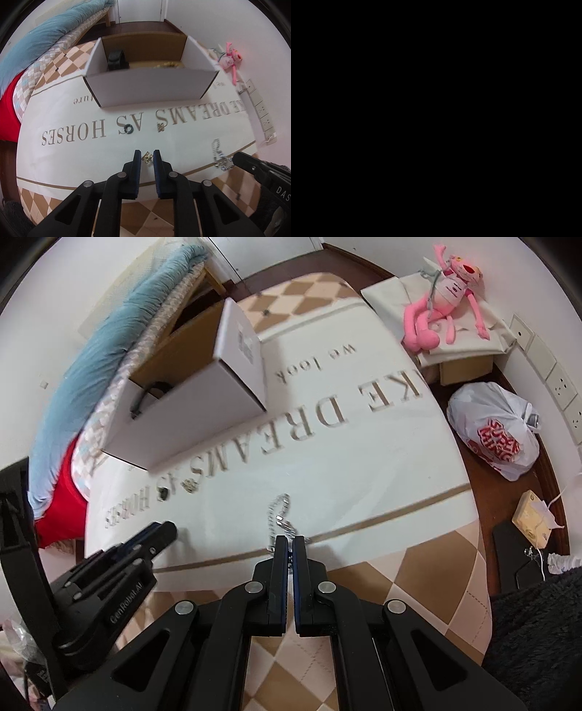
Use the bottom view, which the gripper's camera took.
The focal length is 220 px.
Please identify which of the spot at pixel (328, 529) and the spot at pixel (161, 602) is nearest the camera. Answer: spot at pixel (328, 529)
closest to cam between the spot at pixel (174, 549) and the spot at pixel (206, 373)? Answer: spot at pixel (206, 373)
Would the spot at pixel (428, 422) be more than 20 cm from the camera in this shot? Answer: nope
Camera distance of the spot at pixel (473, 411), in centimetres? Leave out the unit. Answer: 38.4
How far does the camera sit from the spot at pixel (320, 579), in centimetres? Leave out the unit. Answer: 8.8
